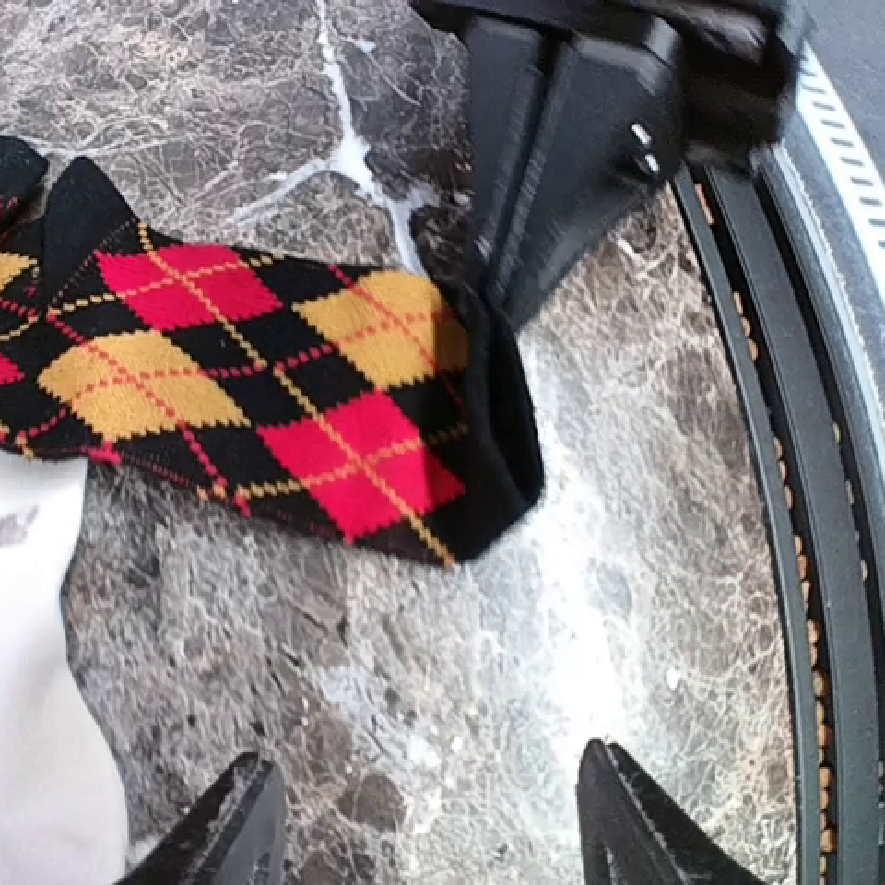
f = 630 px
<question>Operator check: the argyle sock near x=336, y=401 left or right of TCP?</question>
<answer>left</answer>
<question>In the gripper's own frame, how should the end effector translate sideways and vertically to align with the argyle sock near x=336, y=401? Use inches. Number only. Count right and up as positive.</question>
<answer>-0.9, 1.3</answer>
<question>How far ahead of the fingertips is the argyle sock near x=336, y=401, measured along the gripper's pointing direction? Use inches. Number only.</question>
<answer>3.4</answer>
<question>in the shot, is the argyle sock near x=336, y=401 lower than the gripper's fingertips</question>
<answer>no</answer>
